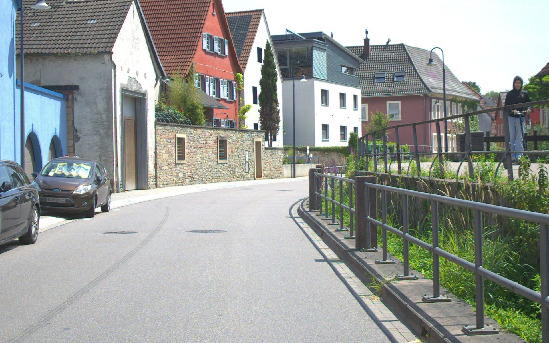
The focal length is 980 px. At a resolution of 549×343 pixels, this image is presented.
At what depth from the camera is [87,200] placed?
24262mm

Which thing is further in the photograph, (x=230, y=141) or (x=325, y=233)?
(x=230, y=141)

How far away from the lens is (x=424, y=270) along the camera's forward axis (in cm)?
1188

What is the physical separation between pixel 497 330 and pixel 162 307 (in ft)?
11.9

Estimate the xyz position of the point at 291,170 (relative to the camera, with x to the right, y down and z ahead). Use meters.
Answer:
(1.18, 0.15, 61.66)

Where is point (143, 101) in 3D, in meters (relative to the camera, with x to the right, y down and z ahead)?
(-5.67, -2.88, 42.92)

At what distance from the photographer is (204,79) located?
5036 centimetres

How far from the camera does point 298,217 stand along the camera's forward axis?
25.2 meters

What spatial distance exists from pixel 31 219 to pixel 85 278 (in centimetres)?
457

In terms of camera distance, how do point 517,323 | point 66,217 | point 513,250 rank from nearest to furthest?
point 517,323 < point 513,250 < point 66,217

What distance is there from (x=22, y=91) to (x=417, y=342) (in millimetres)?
24851

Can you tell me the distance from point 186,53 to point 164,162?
13.0 m

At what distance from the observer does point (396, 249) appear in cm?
1388

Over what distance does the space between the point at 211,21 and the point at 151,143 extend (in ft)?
51.5

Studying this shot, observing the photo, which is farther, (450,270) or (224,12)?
(224,12)

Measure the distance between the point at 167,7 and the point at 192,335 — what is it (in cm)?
5157

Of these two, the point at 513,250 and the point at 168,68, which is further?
the point at 168,68

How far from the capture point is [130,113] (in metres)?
39.8

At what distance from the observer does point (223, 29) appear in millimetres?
58594

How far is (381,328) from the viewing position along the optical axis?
886 centimetres

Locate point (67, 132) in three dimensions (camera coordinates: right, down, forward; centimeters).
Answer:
(-779, -134, 3713)

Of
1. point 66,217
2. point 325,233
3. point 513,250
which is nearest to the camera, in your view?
point 513,250

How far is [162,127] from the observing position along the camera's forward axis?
144 feet
